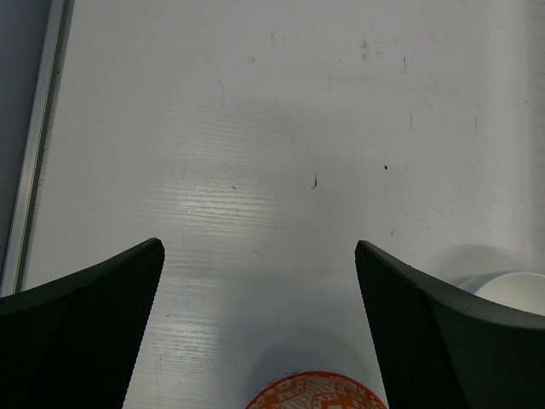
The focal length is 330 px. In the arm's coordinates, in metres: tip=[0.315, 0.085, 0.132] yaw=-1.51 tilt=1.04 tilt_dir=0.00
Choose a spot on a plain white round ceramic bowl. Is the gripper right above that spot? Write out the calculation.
Plain white round ceramic bowl: pixel (519, 290)
Where the gripper would land: (249, 251)
Error right in the image ≈ 0.208 m
Error up in the image ≈ -0.028 m
Image right, in the arm's axes = (cos(yaw), sin(yaw)) = (cos(-1.51), sin(-1.51)) = (0.061, -0.998)
Image up, in the arm's axes = (-sin(yaw), cos(yaw)) = (0.998, 0.061)
Move = error right · image right + error up · image up = 0.208 · (0.061, -0.998) + (-0.028) · (0.998, 0.061) = (-0.015, -0.209) m
New position = tip + move = (0.315, 0.085) + (-0.015, -0.209) = (0.300, -0.124) m
Distance to move = √((-0.015)² + (-0.209)²) = 0.210 m
Lined up (within 0.02 m)? 0.210 ≥ 0.02, so no
